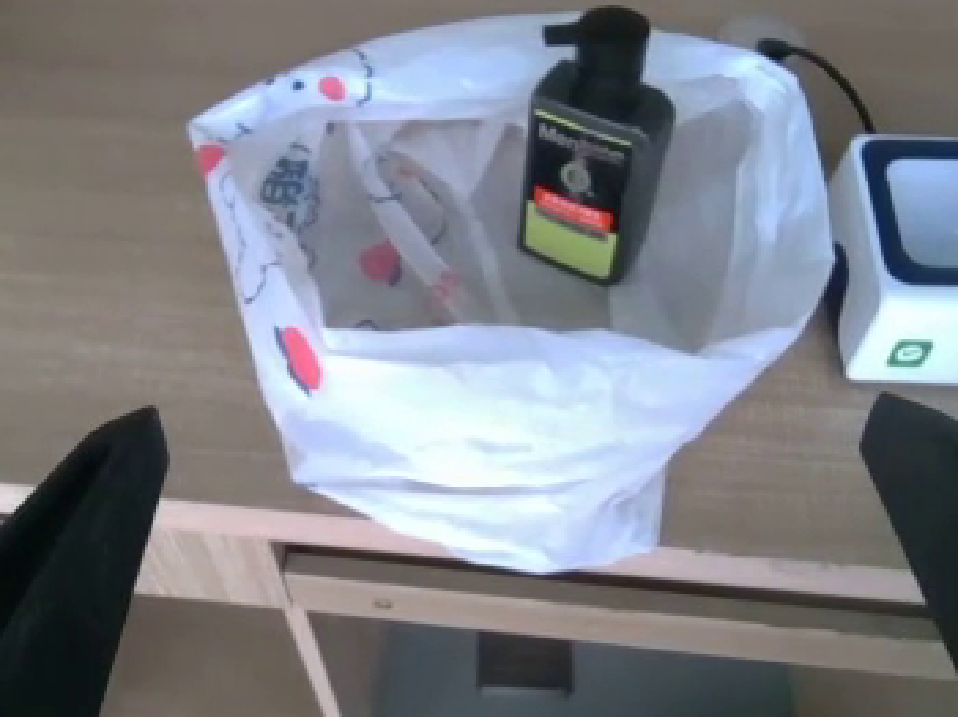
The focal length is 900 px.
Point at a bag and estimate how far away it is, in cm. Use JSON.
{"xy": [491, 389], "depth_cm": 34.1}
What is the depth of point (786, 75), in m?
0.450
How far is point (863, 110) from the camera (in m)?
0.550
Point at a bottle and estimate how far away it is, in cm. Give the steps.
Location: (600, 113)
Endpoints: (528, 129), (662, 156)
Size in pixels = √((662 − 528)² + (156 − 129)²) = 137 px
Real size ≈ 6.5 cm
Depth = focal length × real size / size in pixels = 900 × 6.5 / 137 = 42.7 cm
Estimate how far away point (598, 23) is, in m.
0.393
